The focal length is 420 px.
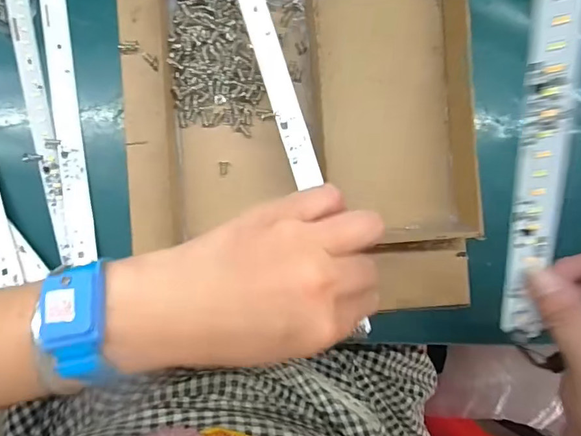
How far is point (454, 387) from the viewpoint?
2.459 feet

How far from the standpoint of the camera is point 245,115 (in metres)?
0.317

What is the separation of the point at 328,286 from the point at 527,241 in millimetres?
117

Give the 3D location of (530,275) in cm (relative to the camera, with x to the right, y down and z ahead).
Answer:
(12.8, 3.1, 24.2)

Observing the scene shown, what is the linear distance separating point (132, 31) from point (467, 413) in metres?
0.708

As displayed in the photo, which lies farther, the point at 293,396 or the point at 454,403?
the point at 454,403

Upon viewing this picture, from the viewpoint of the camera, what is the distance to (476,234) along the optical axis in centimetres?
30.7

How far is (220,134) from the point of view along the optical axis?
0.317m

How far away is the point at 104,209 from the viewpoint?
1.009ft

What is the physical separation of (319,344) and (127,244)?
0.180m

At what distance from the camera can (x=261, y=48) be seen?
28.5 centimetres

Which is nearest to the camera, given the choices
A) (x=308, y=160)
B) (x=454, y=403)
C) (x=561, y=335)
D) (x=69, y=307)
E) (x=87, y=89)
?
(x=69, y=307)

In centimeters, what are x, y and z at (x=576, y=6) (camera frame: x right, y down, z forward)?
(11.7, -8.8, 18.4)

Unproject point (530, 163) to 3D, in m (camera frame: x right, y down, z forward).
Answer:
(0.118, -0.028, 0.221)

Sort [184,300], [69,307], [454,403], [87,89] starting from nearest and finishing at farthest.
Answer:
[69,307], [184,300], [87,89], [454,403]

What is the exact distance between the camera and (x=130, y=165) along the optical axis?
311 millimetres

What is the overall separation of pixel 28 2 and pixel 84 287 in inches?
9.99

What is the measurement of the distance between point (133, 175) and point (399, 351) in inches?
12.44

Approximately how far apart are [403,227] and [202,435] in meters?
0.202

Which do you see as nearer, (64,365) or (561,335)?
(64,365)

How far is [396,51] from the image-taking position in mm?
328

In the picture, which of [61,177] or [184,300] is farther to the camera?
[61,177]

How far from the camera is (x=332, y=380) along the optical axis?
0.424 meters
